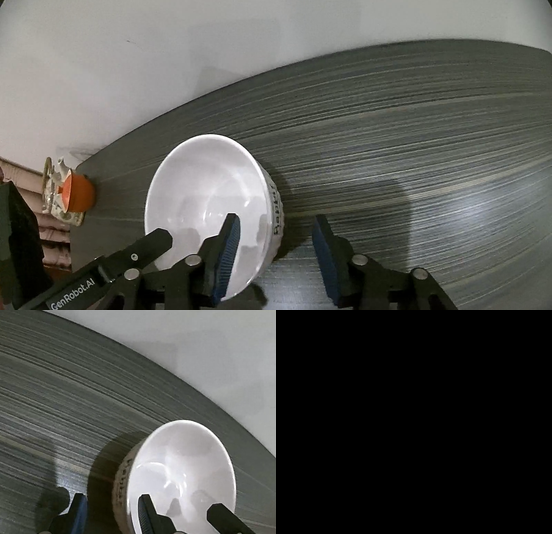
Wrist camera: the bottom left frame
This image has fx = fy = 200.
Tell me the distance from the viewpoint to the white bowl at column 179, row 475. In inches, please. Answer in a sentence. The white bowl at column 179, row 475 has a depth from the camera of 6.8 in.
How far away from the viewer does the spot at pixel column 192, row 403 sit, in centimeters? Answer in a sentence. The distance from the camera to the spot at pixel column 192, row 403 is 23.9 cm.
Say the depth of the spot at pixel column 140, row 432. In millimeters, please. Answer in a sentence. The distance between the lens and the spot at pixel column 140, row 432 is 187 mm.
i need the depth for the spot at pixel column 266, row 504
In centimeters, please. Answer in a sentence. The distance from the camera to the spot at pixel column 266, row 504 is 29.5 cm.
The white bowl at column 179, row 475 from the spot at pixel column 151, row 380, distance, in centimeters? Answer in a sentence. A straight line from the white bowl at column 179, row 475 to the spot at pixel column 151, row 380 would be 10.6 cm long.
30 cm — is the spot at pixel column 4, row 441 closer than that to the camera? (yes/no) yes
